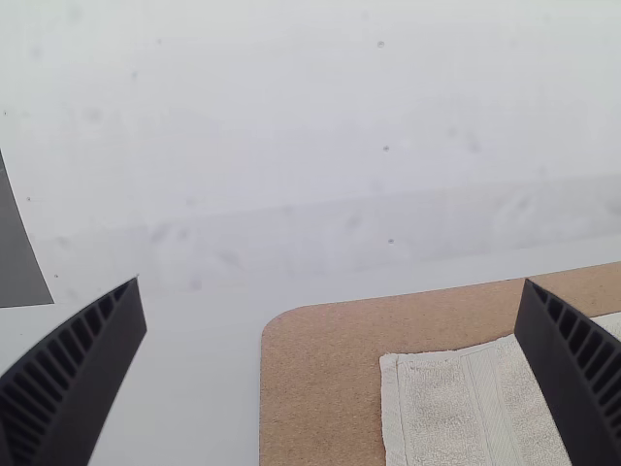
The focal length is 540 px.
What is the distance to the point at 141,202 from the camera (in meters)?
0.74

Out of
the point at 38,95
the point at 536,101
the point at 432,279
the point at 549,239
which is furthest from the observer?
the point at 549,239

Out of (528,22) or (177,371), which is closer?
(177,371)

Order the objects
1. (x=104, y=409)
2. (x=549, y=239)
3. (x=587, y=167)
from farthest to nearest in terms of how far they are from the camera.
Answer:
(x=549, y=239)
(x=587, y=167)
(x=104, y=409)

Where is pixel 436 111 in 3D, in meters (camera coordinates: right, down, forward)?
(0.139, -0.180, 0.704)

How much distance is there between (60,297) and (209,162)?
38.3 cm

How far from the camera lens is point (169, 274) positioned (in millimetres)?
811

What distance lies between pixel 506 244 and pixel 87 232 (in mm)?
672

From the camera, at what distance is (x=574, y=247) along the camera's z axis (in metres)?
0.50

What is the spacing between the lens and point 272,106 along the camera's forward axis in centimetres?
68.1

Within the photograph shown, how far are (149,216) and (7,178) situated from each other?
0.26 metres

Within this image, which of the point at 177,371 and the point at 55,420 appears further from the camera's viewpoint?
the point at 177,371

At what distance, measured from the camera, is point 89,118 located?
2.156ft

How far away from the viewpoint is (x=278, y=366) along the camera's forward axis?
0.40m

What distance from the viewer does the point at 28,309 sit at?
477 millimetres

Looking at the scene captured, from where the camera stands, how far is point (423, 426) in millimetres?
336

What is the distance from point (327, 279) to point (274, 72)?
0.31m

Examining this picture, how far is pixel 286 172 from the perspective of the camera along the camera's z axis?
2.413 feet

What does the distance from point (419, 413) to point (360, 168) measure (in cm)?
45.4

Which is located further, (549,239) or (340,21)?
(549,239)

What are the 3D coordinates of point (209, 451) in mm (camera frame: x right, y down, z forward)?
(-86, 143, 332)

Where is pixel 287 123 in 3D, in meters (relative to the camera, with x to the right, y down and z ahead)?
(-0.062, -0.158, 0.697)

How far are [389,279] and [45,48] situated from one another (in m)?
0.55
